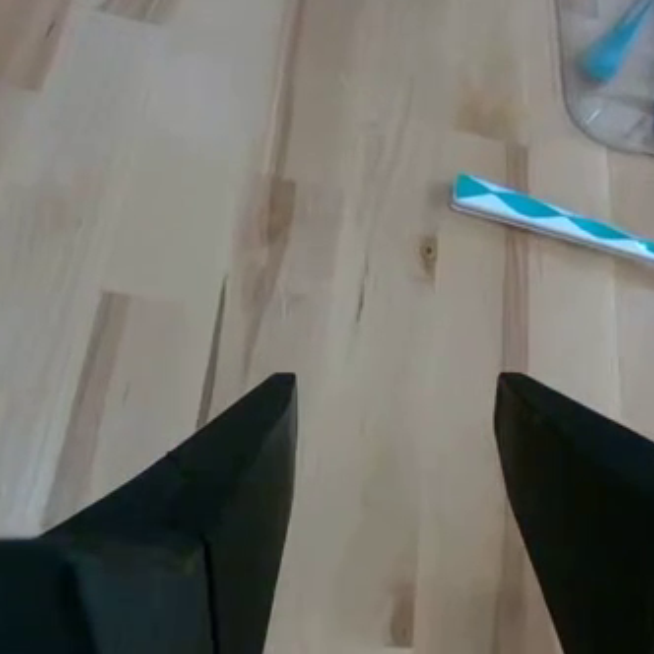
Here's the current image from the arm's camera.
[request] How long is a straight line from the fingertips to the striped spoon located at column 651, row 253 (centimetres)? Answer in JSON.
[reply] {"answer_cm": 22.8}
